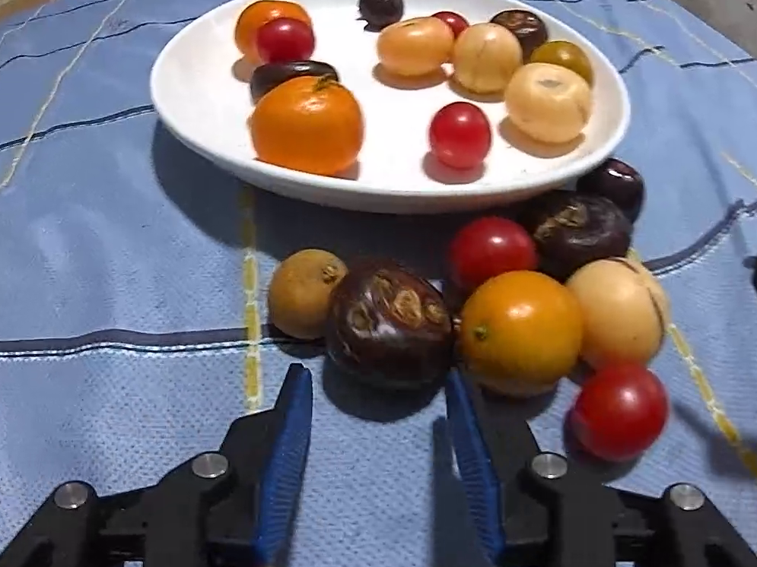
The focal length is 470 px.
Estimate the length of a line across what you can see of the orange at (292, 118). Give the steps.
Physical span ~ 4.4 cm
Endpoints: (254, 110), (364, 133)
Apparent span = sqrt((364 - 254)**2 + (133 - 110)**2) = 112 px
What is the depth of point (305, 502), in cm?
11.9
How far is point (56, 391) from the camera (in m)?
0.133
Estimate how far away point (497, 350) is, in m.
0.121
